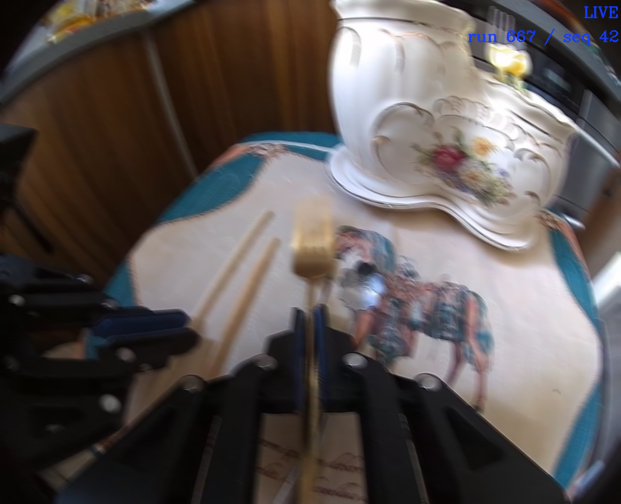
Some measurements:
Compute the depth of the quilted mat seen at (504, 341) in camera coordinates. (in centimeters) Approx. 10.5 cm.
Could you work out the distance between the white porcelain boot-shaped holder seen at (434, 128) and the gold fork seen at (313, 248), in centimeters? Approx. 10.4 cm.
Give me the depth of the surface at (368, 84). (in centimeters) Approx. 9.7 cm.
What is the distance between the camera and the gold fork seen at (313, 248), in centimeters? Approx. 15.4 cm.
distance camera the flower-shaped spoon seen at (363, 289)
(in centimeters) Approx. 13.6 cm.
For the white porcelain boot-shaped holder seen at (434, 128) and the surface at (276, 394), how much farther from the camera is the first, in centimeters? Approx. 3.2 cm.
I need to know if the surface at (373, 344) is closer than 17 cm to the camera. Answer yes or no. Yes.
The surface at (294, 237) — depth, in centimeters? Approx. 16.1 cm.
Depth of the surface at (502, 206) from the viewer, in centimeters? Approx. 11.0 cm.
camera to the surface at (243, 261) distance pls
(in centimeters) Approx. 15.7 cm.
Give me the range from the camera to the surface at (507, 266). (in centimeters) Approx. 13.6 cm.
